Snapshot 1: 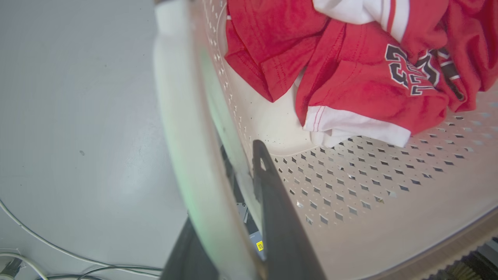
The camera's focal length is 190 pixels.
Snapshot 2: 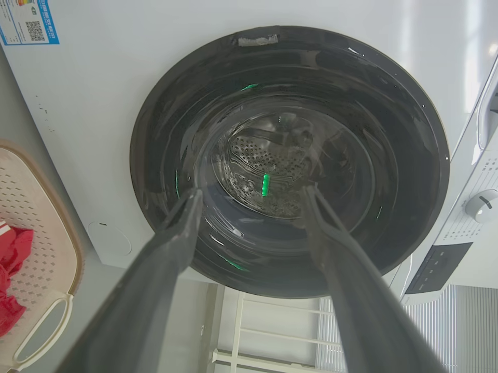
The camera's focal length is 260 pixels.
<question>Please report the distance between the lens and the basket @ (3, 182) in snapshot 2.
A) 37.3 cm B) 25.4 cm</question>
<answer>A)</answer>
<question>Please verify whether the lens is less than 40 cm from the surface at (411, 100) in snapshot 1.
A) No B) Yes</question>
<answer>B)</answer>
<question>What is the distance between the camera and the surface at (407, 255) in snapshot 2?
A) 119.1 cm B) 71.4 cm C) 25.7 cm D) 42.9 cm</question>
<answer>D)</answer>
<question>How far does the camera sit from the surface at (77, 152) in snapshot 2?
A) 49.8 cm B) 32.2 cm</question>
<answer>A)</answer>
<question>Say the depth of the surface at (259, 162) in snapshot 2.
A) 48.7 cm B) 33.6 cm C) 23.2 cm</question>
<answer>A)</answer>
